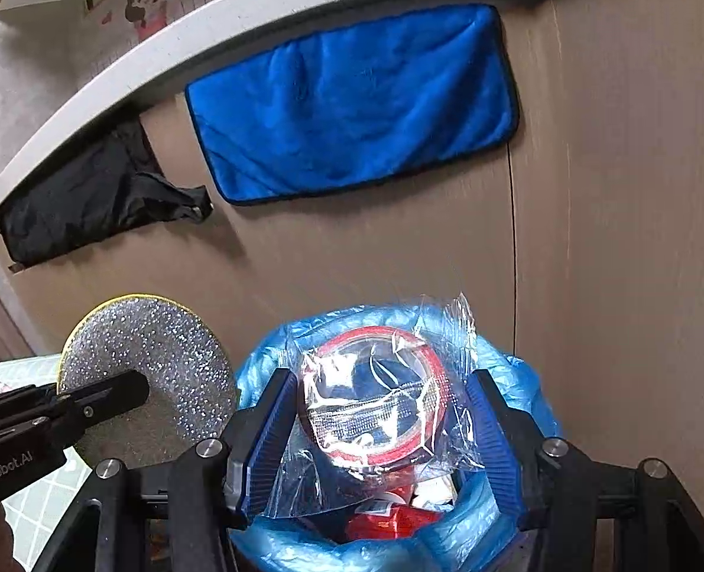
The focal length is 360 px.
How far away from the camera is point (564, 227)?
1.084 feet

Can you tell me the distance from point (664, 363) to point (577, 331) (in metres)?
0.19

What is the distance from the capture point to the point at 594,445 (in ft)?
0.84

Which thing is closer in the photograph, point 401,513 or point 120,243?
point 401,513

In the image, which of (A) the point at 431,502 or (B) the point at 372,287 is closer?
(A) the point at 431,502

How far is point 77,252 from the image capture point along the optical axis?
56.5 centimetres

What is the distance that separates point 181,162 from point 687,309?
1.696ft

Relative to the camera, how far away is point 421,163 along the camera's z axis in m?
0.35

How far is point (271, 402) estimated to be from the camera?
0.322 feet

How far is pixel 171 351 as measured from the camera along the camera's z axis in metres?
0.17

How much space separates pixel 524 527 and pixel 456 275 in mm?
390

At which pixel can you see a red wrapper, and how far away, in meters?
[389,522], 0.305 meters

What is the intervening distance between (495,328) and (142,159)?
0.54m

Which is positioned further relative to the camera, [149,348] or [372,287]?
[372,287]

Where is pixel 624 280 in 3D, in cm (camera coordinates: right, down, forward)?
(18.9, -0.3, 20.1)

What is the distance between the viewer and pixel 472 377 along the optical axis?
0.11 metres

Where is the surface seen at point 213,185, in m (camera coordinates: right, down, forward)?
(-0.178, -0.127, 0.427)

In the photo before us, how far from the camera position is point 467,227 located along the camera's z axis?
394 mm

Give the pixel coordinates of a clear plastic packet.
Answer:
(376, 402)
